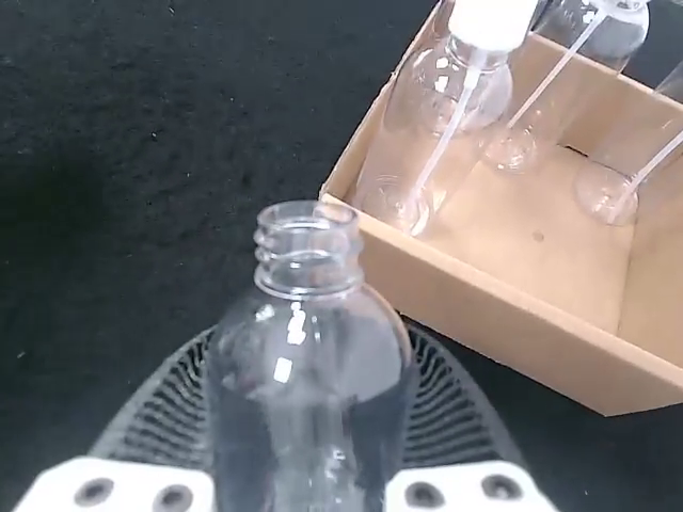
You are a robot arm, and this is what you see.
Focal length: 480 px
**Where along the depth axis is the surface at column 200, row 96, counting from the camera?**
24.6 cm

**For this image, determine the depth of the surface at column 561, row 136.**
27.2 cm

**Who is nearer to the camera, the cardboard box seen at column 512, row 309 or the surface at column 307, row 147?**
the cardboard box seen at column 512, row 309

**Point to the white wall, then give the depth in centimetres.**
I can't spot any white wall.

